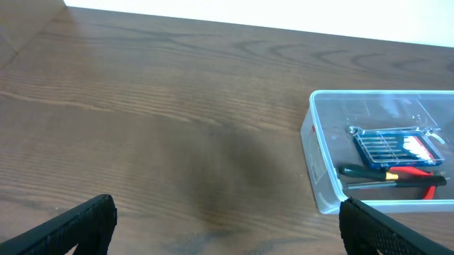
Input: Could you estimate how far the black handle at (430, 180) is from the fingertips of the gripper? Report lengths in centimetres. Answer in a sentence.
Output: The black handle at (430, 180) is located 43.7 cm from the end effector's fingertips.
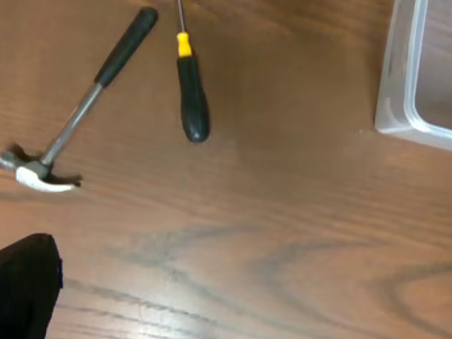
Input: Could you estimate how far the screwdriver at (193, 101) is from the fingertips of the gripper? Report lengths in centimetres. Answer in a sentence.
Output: The screwdriver at (193, 101) is located 27.7 cm from the end effector's fingertips.
